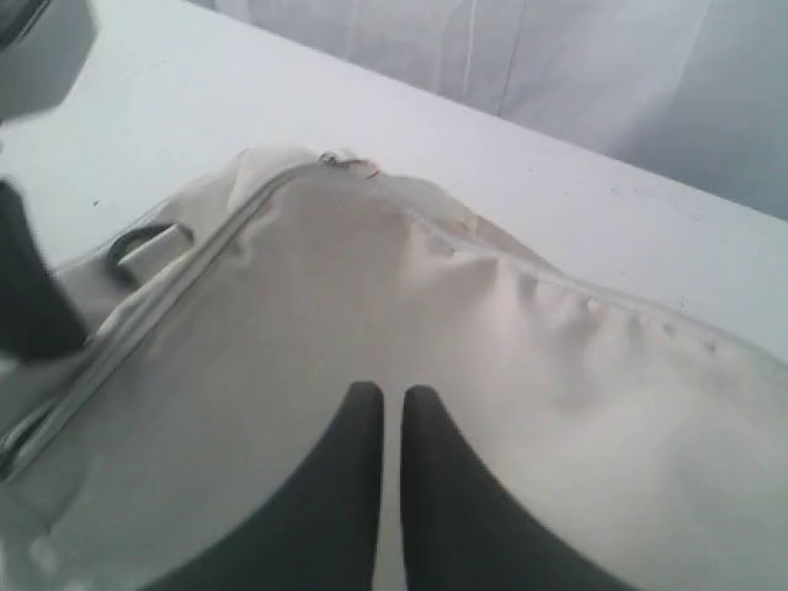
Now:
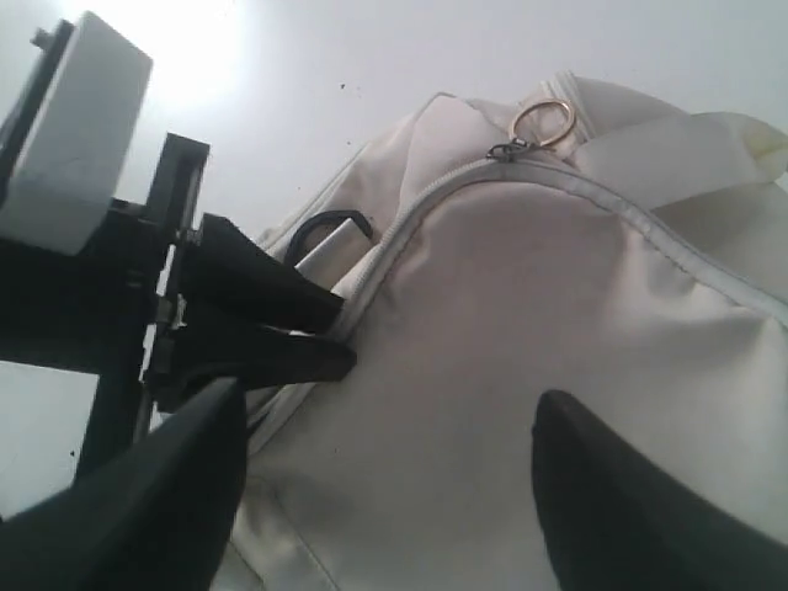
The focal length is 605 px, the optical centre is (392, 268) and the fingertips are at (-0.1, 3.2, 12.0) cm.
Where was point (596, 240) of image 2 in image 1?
[389, 232]
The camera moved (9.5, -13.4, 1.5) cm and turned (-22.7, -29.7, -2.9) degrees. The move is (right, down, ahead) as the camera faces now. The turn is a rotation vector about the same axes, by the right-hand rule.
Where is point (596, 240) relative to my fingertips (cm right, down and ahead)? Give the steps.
Match in image 1: (389, 232)
Lens distortion: small
Corrected for the turn = (389, 232) rotated by (22.7, 29.7, 2.9) degrees = (770, -54)
Parallax in y = -54 - 240 = -294 px
Pixels from centre = -54 - 268 = -322 px
Depth = (focal length * move down - pixels from centre * move ahead) / parallax = (605 * (-13.4) - (-322) * 1.5) / (-294) = (-8107 - (-483)) / (-294) = -7624 / (-294) = 25.9 cm
Right of the camera = (x - centre x) * depth / focal length = (596 - 392) * 25.9 / 605 = 8.7 cm
Down from the camera = (y - centre y) * depth / focal length = (240 - 268) * 25.9 / 605 = -1.2 cm
From the fingertips = (right, down, depth) - fingertips = (8.7, -1.2, 25.9) - (-0.1, 3.2, 12.0) = (8.8, -4.4, 13.9) cm
Would the fingertips close on that exact spot? no
